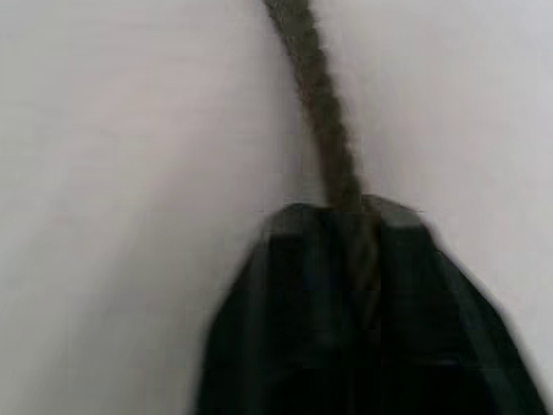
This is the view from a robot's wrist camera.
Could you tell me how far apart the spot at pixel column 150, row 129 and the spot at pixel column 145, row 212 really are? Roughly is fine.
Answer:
approx. 0.02 m
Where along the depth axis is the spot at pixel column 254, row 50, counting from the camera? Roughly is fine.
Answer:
approx. 0.10 m
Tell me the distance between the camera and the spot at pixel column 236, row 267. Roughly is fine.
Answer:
approx. 0.09 m
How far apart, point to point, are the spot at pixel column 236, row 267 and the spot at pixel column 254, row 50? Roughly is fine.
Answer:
approx. 0.05 m
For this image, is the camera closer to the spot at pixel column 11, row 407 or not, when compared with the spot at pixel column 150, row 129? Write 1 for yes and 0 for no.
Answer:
1
